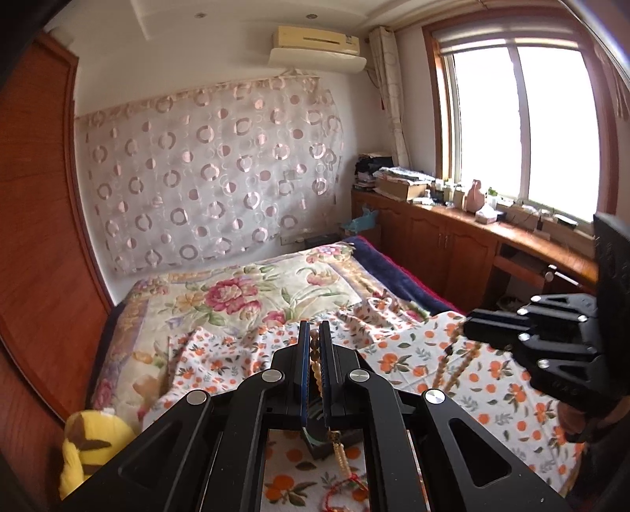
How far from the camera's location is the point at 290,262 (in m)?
1.385

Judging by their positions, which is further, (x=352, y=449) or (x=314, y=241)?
(x=314, y=241)

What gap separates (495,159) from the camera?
52.32 inches

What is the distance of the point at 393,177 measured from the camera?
68.30 inches

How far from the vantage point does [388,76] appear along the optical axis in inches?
62.61

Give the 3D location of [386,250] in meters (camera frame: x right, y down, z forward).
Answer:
(0.618, -0.154, 2.043)

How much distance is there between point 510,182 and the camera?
1.264m

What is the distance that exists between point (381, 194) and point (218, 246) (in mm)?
1481

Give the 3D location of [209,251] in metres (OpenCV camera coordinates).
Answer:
(-0.926, -0.142, 1.985)

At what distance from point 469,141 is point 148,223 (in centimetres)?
274.9

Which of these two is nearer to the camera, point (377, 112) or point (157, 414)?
point (157, 414)

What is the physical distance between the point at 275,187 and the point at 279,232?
1.363 feet

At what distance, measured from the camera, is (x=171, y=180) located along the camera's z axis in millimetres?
1614

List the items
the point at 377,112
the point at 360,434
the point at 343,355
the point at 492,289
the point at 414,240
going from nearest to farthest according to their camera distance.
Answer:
the point at 343,355, the point at 360,434, the point at 492,289, the point at 414,240, the point at 377,112

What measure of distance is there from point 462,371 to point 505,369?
0.109m

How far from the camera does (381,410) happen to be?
2.43 inches

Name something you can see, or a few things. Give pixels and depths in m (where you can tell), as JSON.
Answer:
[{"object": "black jewelry box", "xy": [320, 443], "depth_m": 0.228}, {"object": "wooden counter", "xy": [512, 236], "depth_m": 1.007}, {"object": "pearl necklace", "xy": [316, 368]}, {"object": "red cord bracelet", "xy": [347, 486]}, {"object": "floral quilt", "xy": [256, 292], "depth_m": 1.140}]

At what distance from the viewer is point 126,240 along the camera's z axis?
1601 millimetres
